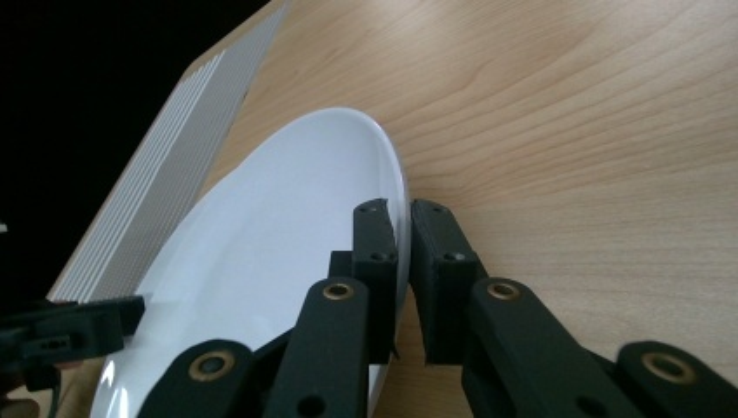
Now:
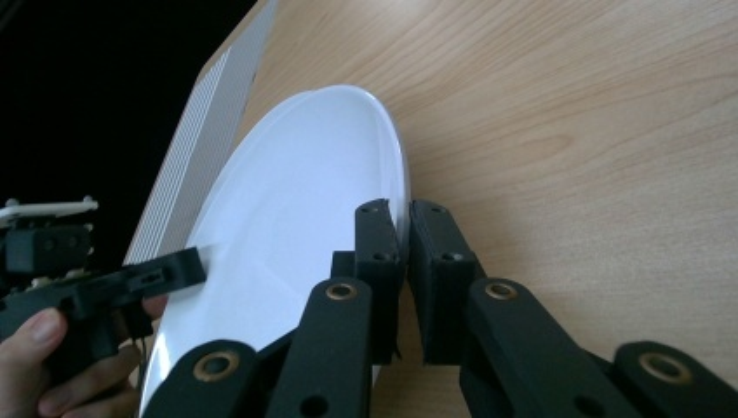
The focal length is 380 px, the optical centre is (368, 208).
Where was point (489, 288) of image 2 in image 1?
on the gripper
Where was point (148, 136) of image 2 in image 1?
[121, 121]
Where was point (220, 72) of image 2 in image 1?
[208, 76]
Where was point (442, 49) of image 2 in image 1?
[475, 139]
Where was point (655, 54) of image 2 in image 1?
out of view
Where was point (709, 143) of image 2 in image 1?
out of view
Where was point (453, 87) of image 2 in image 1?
[486, 195]
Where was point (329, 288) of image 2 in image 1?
on the gripper
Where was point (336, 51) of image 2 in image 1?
[343, 97]
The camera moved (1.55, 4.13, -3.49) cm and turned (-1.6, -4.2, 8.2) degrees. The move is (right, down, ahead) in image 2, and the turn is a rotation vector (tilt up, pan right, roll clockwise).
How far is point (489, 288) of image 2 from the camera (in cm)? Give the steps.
Match in image 1: it moves with the camera, so can't triangulate
Depth ≈ 7.1 cm
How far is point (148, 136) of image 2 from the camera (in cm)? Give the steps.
Match in image 1: (121, 121)
Lens distortion: small
With the camera's turn undone = (121, 121) rotated by (1.6, 4.2, -8.2) degrees = (148, 147)
Shift in y = 147 - 136 = 11 px
Pixels from centre = 147 - 208 = -61 px
Depth = (focal length · move down - pixels from centre · move ahead) / shift = (380 · 4.13 - (-61) · (-3.49)) / 11 = (1569.4 - 212.89) / 11 = 1356.51 / 11 = 123.3 cm
